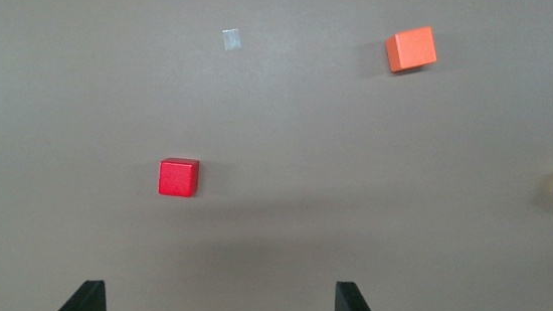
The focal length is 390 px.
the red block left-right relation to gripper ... left
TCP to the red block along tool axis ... 0.40 m
